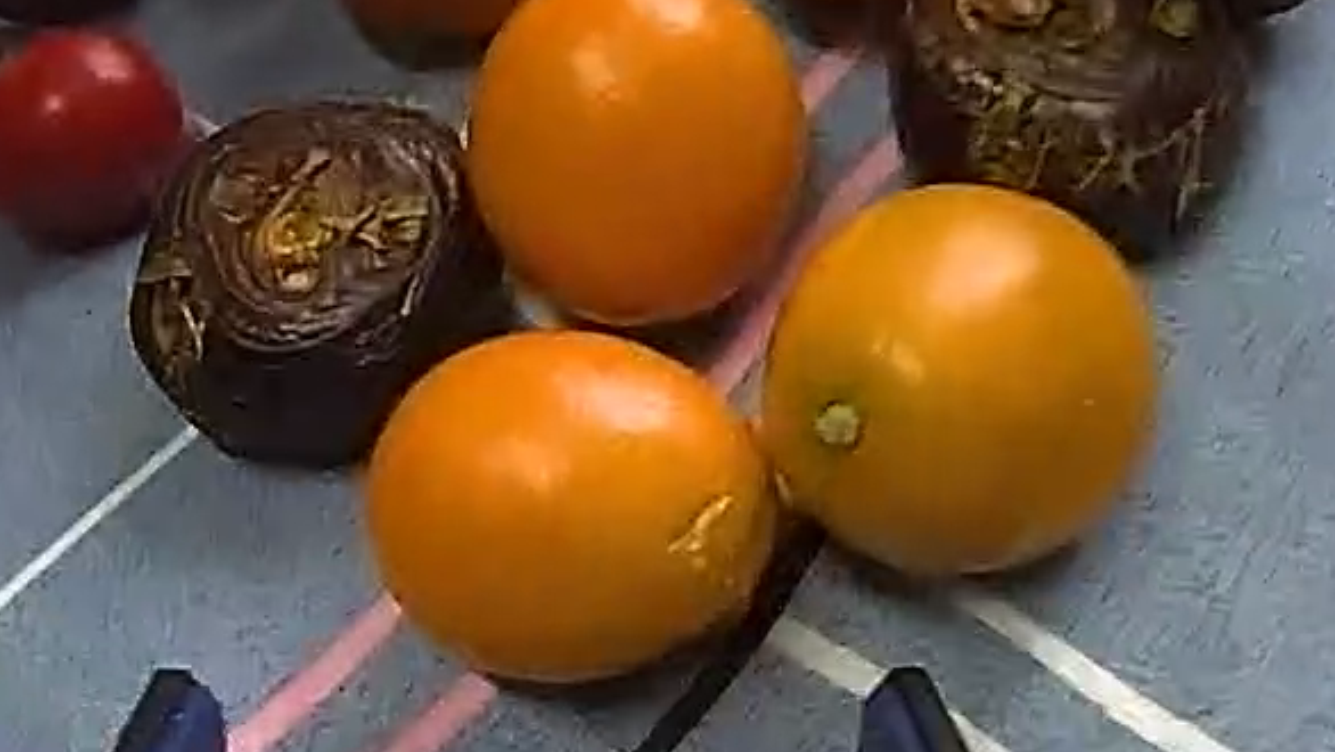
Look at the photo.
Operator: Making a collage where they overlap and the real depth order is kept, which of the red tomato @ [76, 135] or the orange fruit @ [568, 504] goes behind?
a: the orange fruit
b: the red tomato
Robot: b
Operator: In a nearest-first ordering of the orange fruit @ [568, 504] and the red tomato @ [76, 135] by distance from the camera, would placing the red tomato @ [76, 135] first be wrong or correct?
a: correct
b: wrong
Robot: b
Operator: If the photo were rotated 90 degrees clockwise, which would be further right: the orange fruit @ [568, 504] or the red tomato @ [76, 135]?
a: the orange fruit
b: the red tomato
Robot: b
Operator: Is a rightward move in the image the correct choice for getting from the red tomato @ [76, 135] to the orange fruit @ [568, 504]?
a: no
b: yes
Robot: b
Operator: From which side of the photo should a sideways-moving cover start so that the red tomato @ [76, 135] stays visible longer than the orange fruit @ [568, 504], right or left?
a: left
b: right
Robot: b
